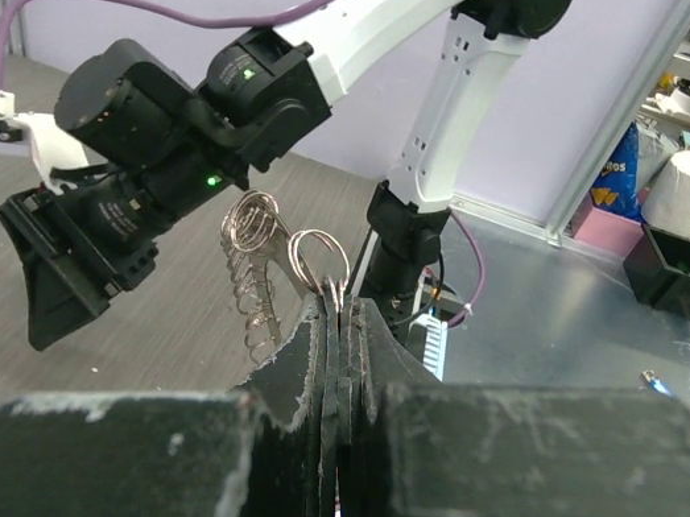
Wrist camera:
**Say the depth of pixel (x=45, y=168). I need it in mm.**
363 millimeters

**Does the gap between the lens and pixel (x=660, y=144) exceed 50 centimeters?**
yes

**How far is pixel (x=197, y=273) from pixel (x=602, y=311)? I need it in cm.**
56.9 centimeters

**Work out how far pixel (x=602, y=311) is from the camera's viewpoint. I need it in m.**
0.748 meters

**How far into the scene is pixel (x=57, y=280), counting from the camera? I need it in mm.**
371 millimeters

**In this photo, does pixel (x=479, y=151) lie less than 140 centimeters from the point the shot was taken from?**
yes

